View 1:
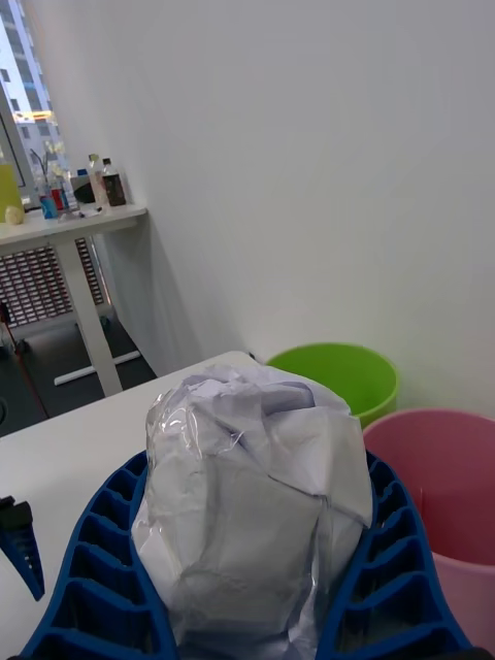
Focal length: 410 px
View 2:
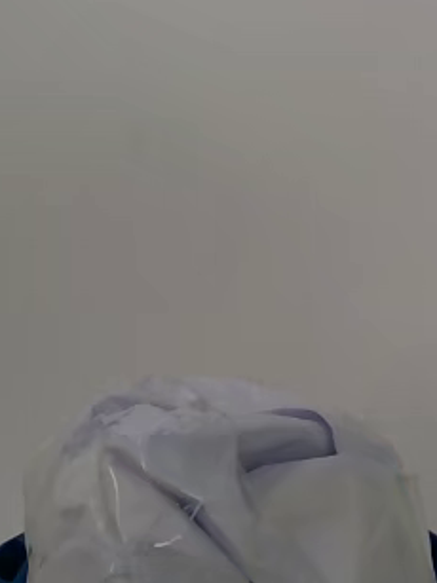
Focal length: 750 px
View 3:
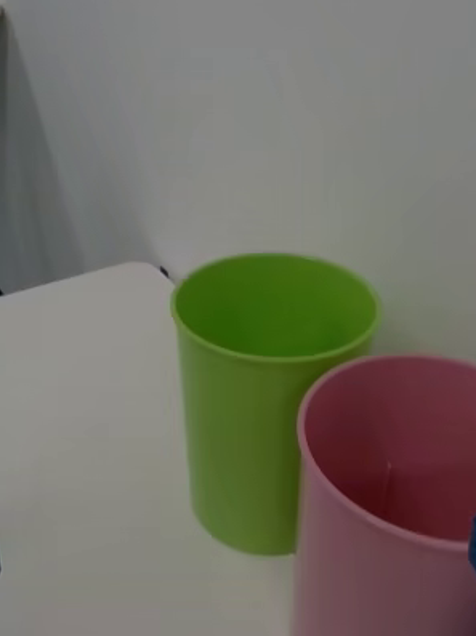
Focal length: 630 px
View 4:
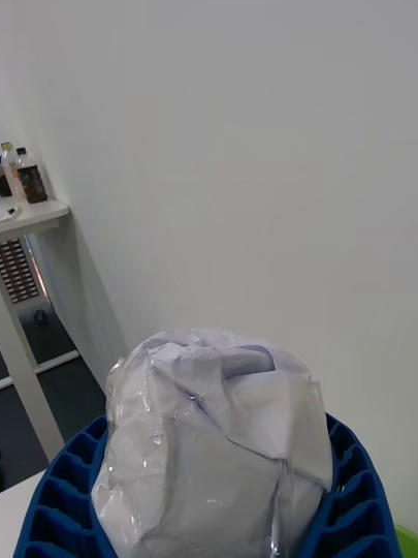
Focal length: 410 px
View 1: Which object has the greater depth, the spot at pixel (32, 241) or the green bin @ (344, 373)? spot at pixel (32, 241)
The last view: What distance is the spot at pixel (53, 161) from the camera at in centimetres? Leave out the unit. 121.3
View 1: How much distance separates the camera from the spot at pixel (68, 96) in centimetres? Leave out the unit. 206.3
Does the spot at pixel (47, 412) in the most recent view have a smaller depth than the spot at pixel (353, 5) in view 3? No.
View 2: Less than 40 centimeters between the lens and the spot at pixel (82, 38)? Yes.
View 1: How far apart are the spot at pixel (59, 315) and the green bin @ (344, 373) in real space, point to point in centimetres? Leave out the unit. 349.9
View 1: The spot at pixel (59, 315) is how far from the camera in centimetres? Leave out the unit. 355.9
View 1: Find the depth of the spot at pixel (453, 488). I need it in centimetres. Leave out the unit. 40.3
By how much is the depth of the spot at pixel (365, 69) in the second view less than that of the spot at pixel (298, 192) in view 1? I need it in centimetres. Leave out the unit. 41.4
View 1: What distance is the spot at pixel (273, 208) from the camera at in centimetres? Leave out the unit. 71.2
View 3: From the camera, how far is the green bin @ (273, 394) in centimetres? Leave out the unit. 44.7
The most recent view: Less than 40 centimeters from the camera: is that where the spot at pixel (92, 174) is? No.
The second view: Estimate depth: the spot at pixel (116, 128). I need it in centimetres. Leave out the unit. 21.1
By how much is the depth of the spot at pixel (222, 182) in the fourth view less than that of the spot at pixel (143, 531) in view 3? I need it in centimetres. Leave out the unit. 12.0
